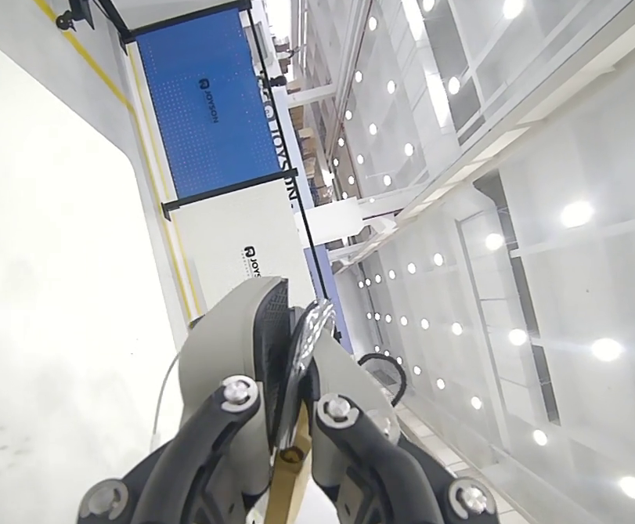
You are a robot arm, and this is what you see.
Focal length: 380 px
- What's the 3D distance the steel shackle seen at column 312, row 329 to the spot at column 453, row 353? Use metres. Just the number.
= 7.22
- What depth would a depth sensor at the camera report for the spot at column 19, row 475? Use metres. Just the number.
= 0.24
- What's the depth of the steel shackle seen at column 312, row 329 in this frame? Use metres. Just the number.
= 0.12
- What's the camera depth reading for the spot at column 361, row 115? Use metres. Just the number.
= 7.14
